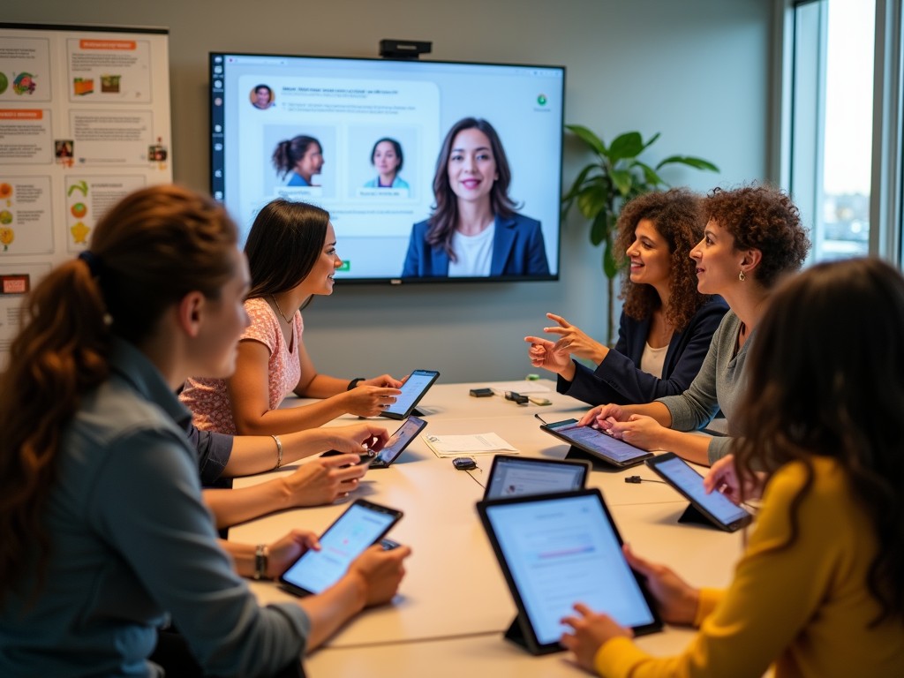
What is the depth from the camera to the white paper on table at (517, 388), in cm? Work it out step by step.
Edges: (489, 387), (550, 387)
Actual size across the line of sight ≈ 23.9 cm
Apparent size = 550 - 489 = 61 px
Focal length ≈ 900 px
Depth = focal length · actual size / apparent size = 900 · 23.9 / 61 = 352.6 cm
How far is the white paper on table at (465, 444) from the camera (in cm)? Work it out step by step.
Edges: (428, 447), (511, 444)
Actual size across the line of sight ≈ 23.4 cm
Apparent size = √((511 - 428)² + (447 - 444)²) = 83 px
Depth = focal length · actual size / apparent size = 900 · 23.4 / 83 = 253.7 cm
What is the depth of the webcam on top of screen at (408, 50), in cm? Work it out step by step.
Edges: (379, 48), (431, 51)
Actual size across the line of sight ≈ 25.6 cm
Apparent size = √((431 - 379)² + (51 - 48)²) = 52 px
Depth = focal length · actual size / apparent size = 900 · 25.6 / 52 = 443.1 cm
